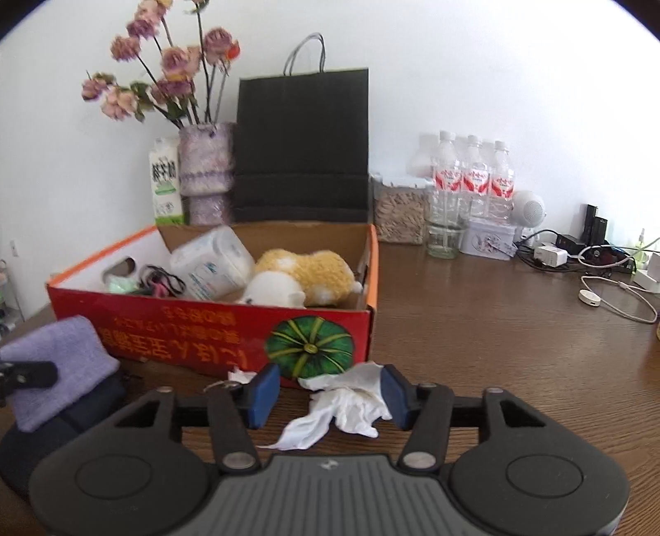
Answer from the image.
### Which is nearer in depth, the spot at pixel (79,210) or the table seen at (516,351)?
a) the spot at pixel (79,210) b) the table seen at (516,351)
b

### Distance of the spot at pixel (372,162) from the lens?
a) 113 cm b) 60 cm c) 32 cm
b

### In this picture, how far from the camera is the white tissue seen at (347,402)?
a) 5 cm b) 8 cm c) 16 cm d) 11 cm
c

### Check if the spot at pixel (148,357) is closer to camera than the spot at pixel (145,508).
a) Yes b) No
b

